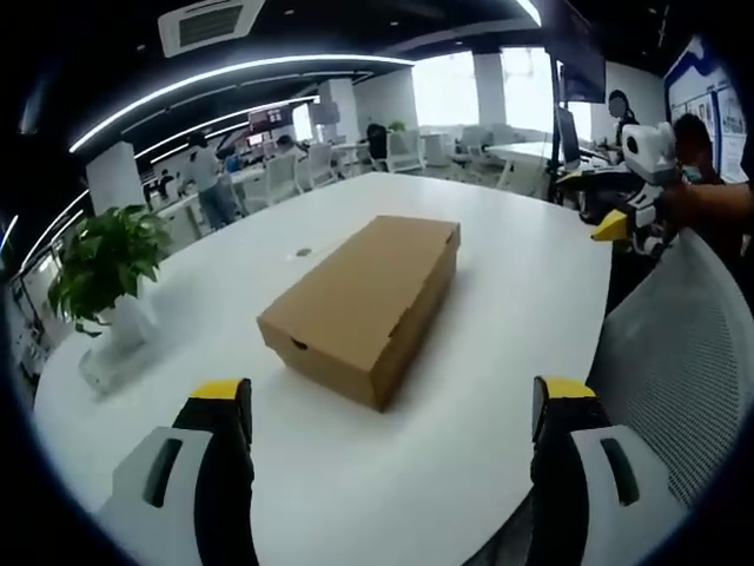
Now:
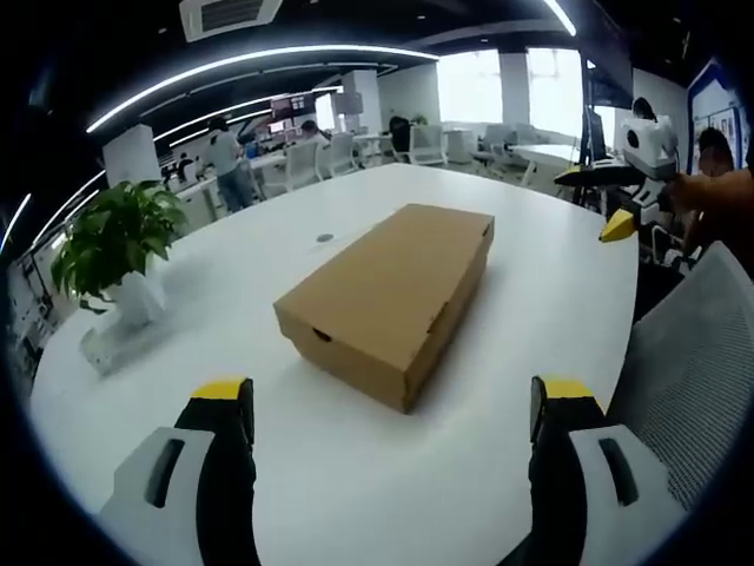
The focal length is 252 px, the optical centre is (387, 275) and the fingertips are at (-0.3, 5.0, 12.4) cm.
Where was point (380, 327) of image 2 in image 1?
[349, 334]
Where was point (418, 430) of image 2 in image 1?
[392, 429]
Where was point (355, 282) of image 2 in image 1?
[327, 294]
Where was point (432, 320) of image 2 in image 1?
[394, 325]
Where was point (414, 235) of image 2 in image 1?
[381, 247]
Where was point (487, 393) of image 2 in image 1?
[457, 391]
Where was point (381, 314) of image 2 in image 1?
[349, 322]
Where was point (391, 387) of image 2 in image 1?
[361, 387]
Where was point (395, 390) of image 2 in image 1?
[365, 390]
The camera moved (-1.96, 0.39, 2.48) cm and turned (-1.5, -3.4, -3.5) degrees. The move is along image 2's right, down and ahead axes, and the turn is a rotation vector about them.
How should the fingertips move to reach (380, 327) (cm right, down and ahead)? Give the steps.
Same point in image 1: (349, 334)
Lens distortion: too large to triangulate
Depth ≈ 20.6 cm
Right of the camera = (x − centre x) × depth / focal length = (380 − 387) × 20.6 / 252 = -0.6 cm
Down from the camera = (y − centre y) × depth / focal length = (327 − 275) × 20.6 / 252 = 4.3 cm
From the fingertips = (right, down, depth) − fingertips = (-0.6, 4.3, 20.6) − (-0.3, 5.0, 12.4) = (-0.3, -0.7, 8.2) cm
Between the fingers? no
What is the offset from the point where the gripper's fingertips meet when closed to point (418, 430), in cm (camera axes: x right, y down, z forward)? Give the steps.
Same point in image 1: (392, 429)
Lens distortion: too large to triangulate
Depth ≈ 20.7 cm
Right of the camera ≈ 3.0 cm
Down from the camera ≈ 14.9 cm
From the fingertips = (right, down, depth) − fingertips = (3.0, 14.9, 20.7) − (-0.3, 5.0, 12.4) = (3.3, 9.9, 8.3) cm
Between the fingers? no
